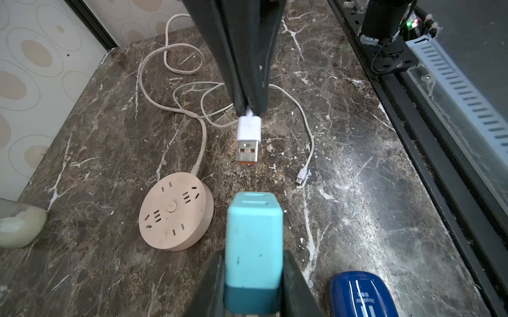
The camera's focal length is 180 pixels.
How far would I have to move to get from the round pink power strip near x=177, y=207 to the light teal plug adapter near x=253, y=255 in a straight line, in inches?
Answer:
Best guess: 7.9 inches.
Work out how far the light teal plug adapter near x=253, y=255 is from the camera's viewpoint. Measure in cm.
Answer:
That's 7.8 centimetres.
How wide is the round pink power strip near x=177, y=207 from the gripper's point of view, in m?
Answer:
It measures about 0.104 metres.
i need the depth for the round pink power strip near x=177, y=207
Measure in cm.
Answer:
24.8 centimetres from the camera.
